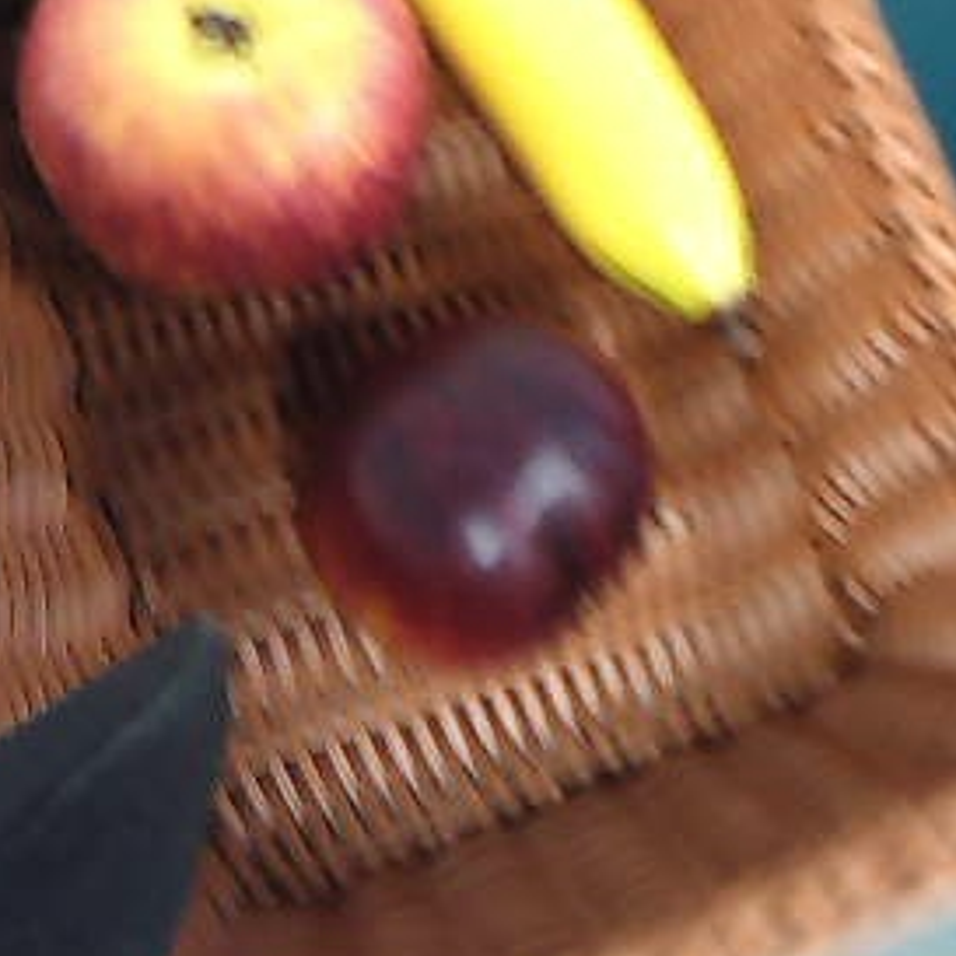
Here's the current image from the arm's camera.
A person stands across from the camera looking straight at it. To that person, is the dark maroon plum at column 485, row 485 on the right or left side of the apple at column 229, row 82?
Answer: Left.
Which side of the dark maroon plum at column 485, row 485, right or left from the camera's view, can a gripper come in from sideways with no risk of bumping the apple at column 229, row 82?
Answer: Right.
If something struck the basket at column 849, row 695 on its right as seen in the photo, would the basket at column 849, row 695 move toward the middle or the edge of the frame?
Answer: The middle.
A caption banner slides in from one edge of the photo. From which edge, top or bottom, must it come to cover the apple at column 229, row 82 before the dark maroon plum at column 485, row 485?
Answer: Top.
